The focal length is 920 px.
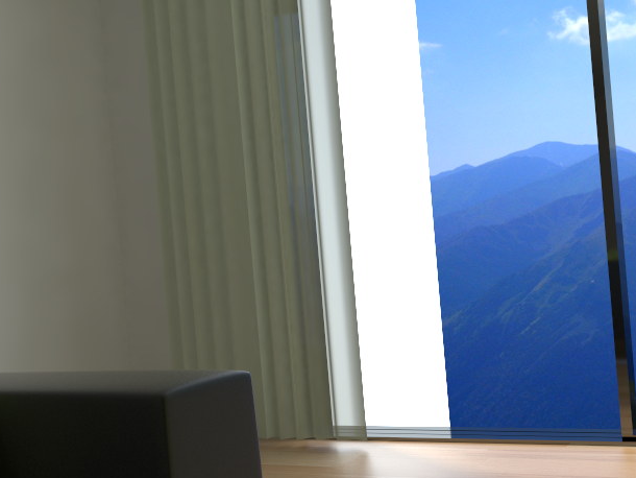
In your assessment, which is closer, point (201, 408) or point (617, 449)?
point (201, 408)

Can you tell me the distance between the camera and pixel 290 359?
399cm

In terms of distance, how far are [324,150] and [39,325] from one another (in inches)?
58.9

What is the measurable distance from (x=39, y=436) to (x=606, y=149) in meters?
2.48

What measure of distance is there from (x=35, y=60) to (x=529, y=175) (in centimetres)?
628

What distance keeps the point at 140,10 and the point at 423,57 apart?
5457 millimetres

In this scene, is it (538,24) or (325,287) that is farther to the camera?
(538,24)

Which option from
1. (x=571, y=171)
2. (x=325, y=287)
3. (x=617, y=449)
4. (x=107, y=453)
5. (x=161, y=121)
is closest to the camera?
(x=107, y=453)

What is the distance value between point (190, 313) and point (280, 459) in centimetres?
89

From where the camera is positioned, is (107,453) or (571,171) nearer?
(107,453)

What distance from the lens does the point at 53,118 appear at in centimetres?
438

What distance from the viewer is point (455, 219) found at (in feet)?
31.5

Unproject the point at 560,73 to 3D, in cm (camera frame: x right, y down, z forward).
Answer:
(252, -172, 946)

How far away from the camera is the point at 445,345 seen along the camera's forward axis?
9539 mm

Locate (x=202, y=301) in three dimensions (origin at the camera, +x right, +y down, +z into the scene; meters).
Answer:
(-0.52, 0.28, 4.26)

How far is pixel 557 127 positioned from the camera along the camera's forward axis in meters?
9.48

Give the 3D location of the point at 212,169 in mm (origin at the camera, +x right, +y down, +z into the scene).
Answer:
(-472, -311, 4220)

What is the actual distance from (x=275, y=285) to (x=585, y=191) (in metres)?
6.15

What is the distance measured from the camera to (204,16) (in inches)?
167

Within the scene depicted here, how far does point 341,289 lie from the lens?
12.7 ft

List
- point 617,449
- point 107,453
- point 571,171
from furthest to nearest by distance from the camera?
point 571,171, point 617,449, point 107,453

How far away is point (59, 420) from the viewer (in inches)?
63.8

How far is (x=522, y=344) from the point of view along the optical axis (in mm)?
9550
